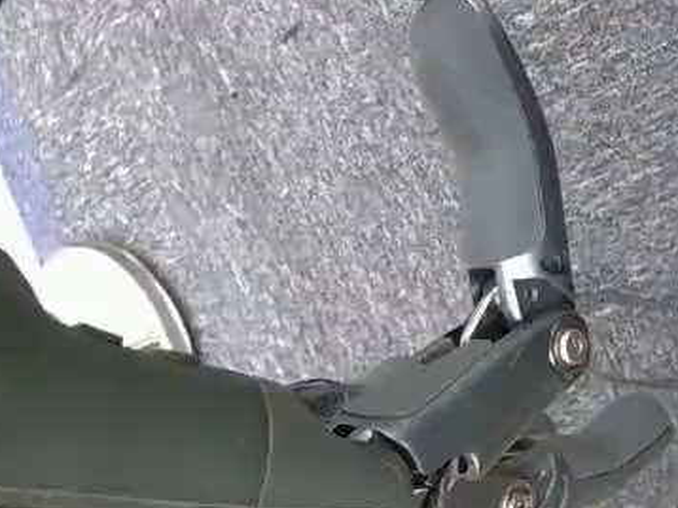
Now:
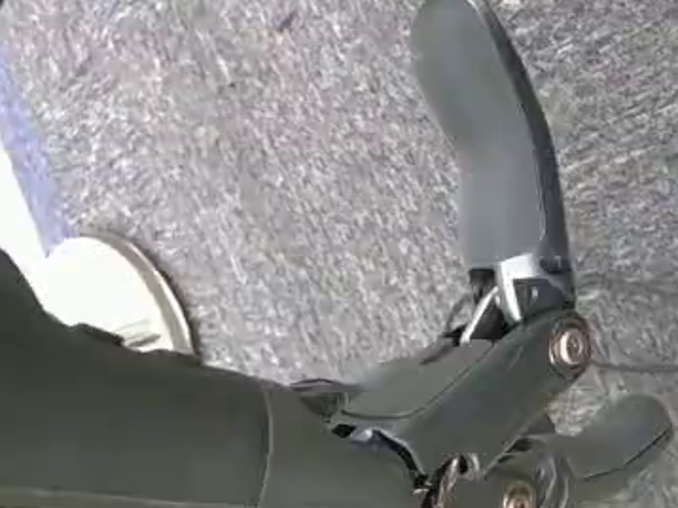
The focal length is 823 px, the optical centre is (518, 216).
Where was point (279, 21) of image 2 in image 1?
[283, 32]
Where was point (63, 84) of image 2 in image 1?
[56, 90]
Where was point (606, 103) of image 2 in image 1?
[622, 120]
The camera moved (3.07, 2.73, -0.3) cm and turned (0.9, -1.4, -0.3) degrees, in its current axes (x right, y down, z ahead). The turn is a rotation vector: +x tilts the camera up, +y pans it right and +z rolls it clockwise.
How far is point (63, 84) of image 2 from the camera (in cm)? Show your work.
Match in image 1: (56, 90)
Lens distortion: small
Corrected for the turn = (56, 90) rotated by (-0.9, 1.4, 0.3) degrees = (84, 102)
Disparity in x = 84 - 63 = 21 px
Pixels from centre = 84 - 518 = -434 px
Depth = (focal length · move right - pixels from centre · move ahead) / disparity = (823 · 3.07 - (-434) · (-0.3)) / 21 = (2526.61 - 130.2) / 21 = 2396.41 / 21 = 114.1 cm
